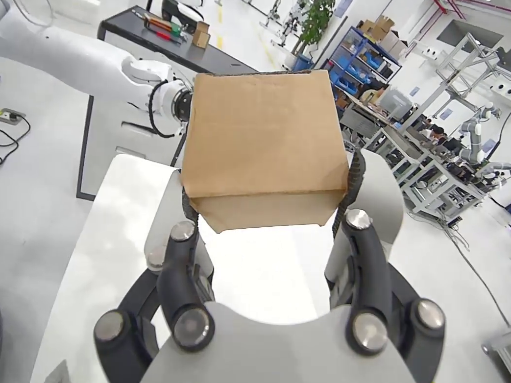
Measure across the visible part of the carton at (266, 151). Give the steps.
True size ≈ 7.7 cm
Edge pixels: (184, 154), (344, 150)
Apparent size = √((344 - 184)² + (154 - 150)²) = 160 px
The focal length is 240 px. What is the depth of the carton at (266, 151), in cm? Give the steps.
Depth = focal length · true size / apparent size = 240 · 7.7 / 160 = 11.6 cm
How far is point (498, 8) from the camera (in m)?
5.004
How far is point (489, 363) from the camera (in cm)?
202.4
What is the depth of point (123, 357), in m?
0.060
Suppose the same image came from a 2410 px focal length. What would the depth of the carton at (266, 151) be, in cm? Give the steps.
Depth = focal length · true size / apparent size = 2410 · 7.7 / 160 = 116.0 cm
